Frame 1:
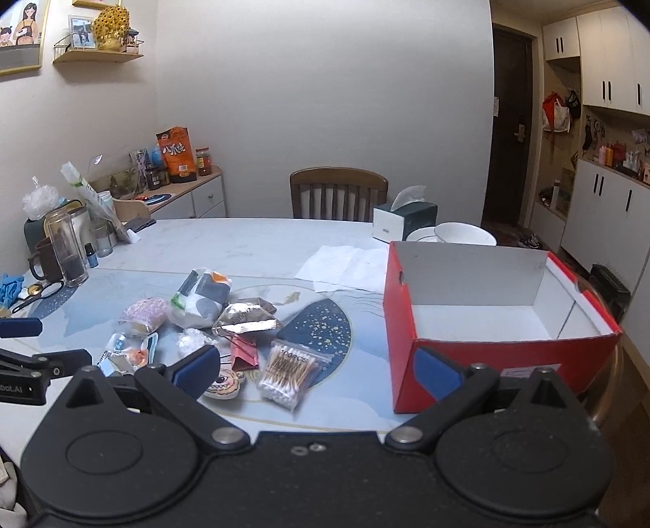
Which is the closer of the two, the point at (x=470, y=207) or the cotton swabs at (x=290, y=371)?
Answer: The cotton swabs at (x=290, y=371).
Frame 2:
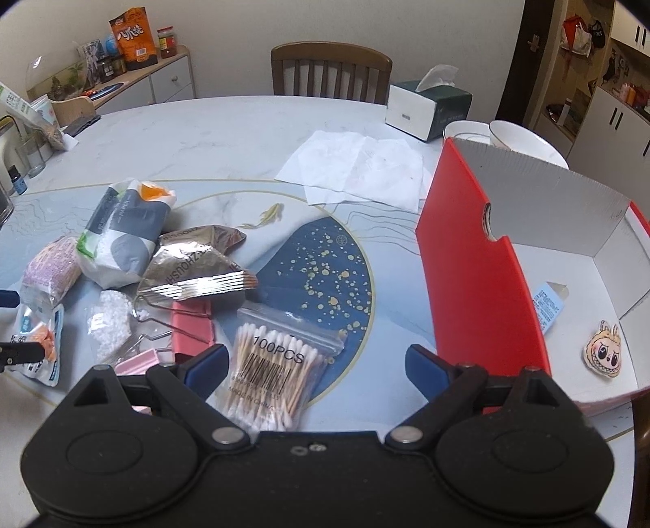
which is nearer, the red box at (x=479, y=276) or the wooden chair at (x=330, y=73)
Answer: The red box.
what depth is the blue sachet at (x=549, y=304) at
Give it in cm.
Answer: 20.4 cm.
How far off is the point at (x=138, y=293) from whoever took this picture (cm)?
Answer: 20.2 cm.
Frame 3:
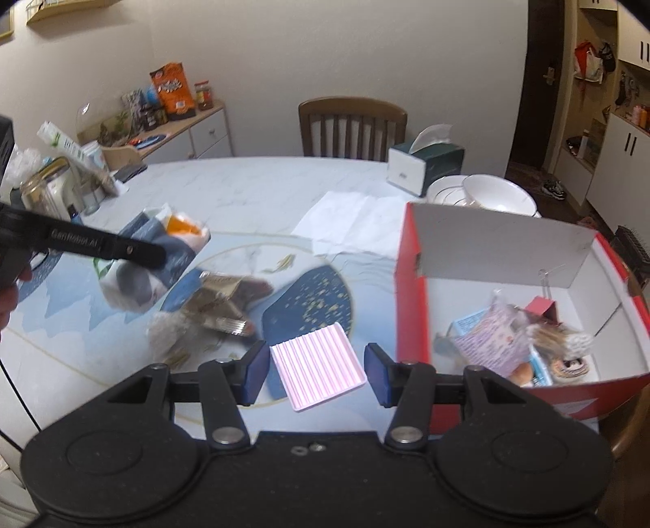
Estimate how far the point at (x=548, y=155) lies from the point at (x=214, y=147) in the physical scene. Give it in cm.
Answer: 299.4 cm.
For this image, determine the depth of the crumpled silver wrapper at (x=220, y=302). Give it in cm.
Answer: 31.1 cm.
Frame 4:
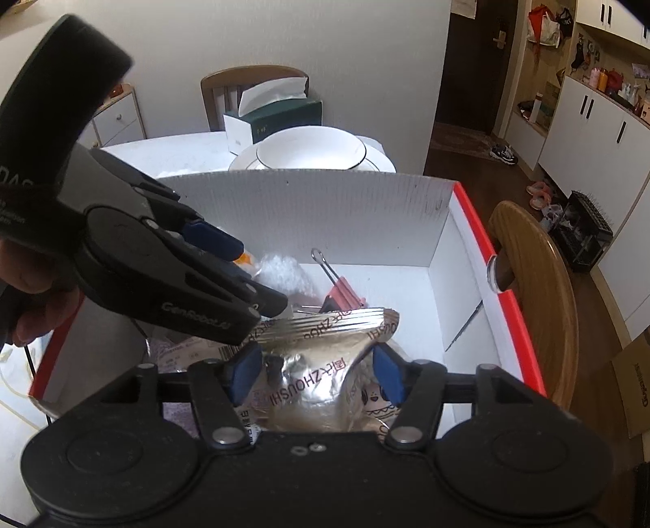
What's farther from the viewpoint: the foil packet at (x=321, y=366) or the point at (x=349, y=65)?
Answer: The point at (x=349, y=65).
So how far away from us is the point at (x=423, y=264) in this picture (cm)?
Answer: 30.4 cm.
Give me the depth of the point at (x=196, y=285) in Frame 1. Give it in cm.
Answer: 41.7 cm.
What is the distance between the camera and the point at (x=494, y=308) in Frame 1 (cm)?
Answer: 44.5 cm.
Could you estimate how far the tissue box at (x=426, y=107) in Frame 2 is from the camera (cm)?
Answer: 37.7 cm.
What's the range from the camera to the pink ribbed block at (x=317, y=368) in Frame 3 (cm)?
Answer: 14.8 cm.
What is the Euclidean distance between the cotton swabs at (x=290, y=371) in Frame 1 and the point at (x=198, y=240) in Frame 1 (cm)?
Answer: 51.1 cm.
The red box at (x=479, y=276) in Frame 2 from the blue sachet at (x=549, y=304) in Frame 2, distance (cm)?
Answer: 11.4 cm.
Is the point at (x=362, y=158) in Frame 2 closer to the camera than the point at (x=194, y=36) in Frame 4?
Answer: Yes.
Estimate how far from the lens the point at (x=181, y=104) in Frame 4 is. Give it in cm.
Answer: 105.8 cm.
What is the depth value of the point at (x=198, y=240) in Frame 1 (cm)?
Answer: 71.5 cm.
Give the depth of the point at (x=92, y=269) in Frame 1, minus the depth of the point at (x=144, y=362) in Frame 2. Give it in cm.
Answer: 40.7 cm.
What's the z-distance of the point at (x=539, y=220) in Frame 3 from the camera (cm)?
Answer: 28.6 cm.
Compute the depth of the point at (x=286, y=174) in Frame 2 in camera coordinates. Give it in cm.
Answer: 34.5 cm.
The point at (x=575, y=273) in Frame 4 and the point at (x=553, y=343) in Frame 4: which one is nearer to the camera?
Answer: The point at (x=553, y=343) in Frame 4.
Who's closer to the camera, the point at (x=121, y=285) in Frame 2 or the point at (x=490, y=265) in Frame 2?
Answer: The point at (x=490, y=265) in Frame 2.
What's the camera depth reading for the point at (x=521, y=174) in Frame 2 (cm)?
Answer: 22.2 cm.
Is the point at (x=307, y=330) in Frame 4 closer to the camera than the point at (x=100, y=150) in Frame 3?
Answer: Yes.
